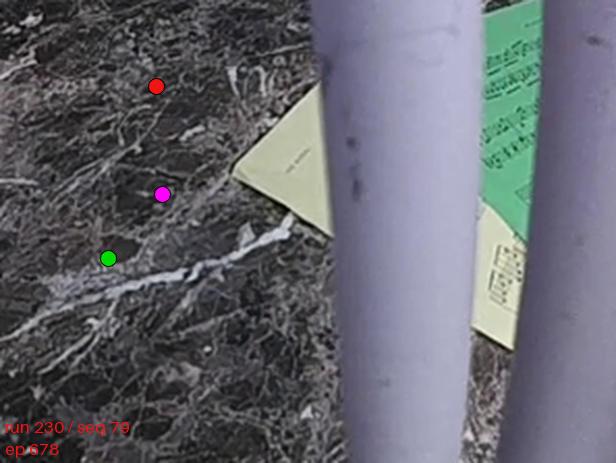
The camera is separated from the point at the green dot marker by 31.3 centimetres.
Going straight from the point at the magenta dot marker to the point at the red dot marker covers 7.5 centimetres.
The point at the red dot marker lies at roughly 38.0 centimetres from the camera.
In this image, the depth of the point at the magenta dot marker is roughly 33.9 centimetres.
